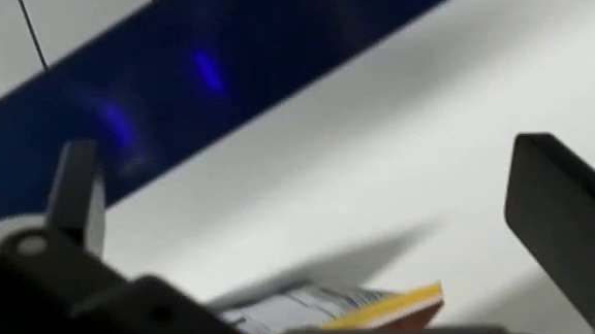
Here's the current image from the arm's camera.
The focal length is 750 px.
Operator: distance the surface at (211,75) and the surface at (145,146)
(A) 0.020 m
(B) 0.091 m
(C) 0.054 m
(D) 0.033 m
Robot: (D) 0.033 m
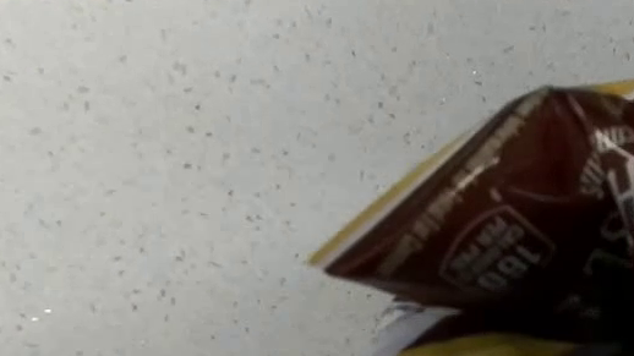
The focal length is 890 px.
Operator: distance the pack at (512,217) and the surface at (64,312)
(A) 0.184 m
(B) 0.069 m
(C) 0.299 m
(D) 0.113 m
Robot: (C) 0.299 m
